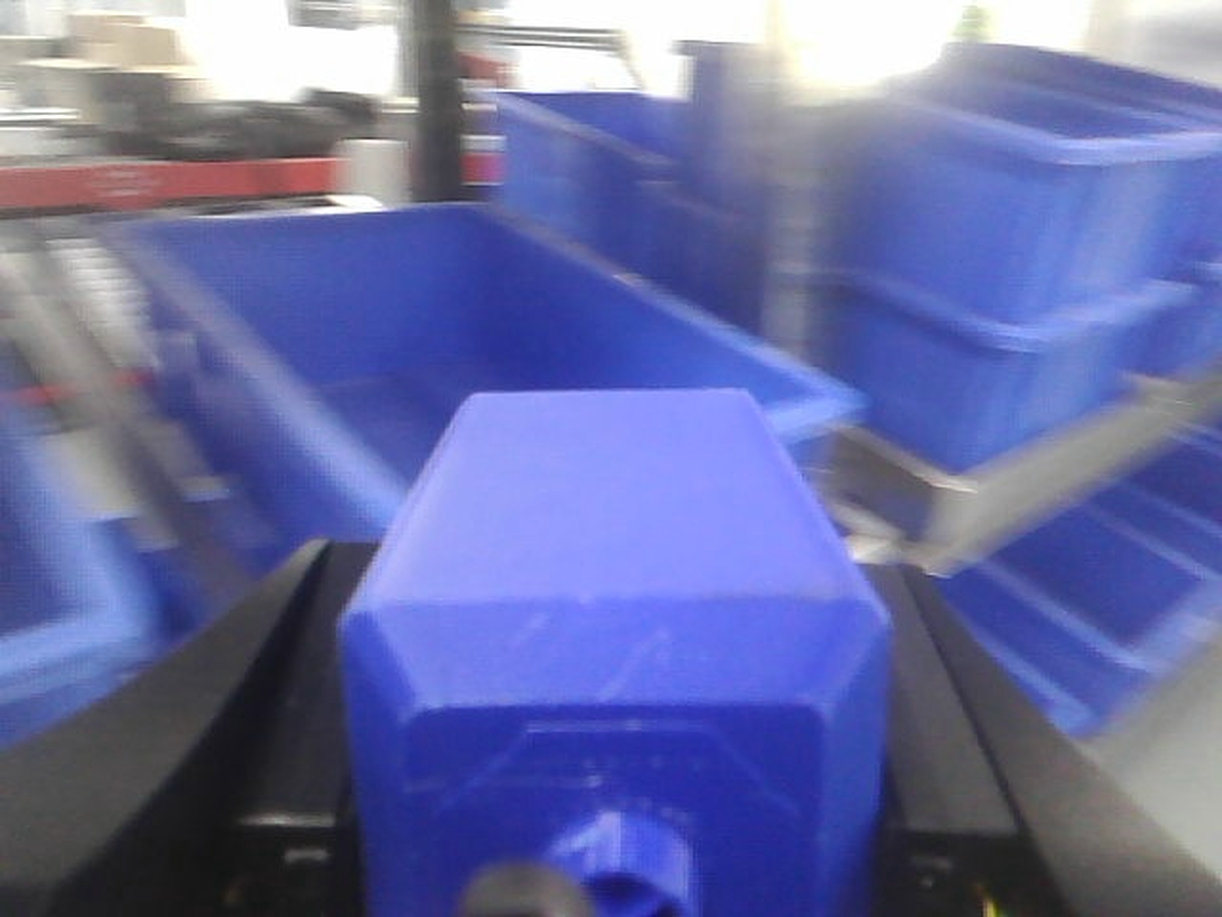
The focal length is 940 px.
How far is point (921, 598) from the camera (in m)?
0.105
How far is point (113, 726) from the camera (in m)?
0.078
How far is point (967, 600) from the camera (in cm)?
169.3
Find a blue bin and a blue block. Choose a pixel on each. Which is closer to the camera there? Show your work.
Blue bin: pixel (325, 342), depth ≈ 89.8 cm
Blue block: pixel (617, 629), depth ≈ 7.4 cm
Compare the depths: 7.4 < 89.8
Closer to the camera: blue block
